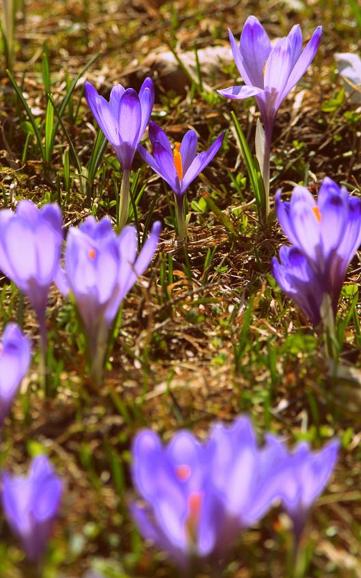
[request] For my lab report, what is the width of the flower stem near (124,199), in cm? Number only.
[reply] 0.6
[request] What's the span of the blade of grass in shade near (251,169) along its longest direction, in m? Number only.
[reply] 0.067
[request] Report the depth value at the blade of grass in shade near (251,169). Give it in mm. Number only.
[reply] 677
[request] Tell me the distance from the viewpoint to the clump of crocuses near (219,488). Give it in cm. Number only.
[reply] 46.0
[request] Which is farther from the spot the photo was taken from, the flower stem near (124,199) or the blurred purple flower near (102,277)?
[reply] flower stem
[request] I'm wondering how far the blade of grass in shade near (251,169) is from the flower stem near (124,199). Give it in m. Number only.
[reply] 0.080
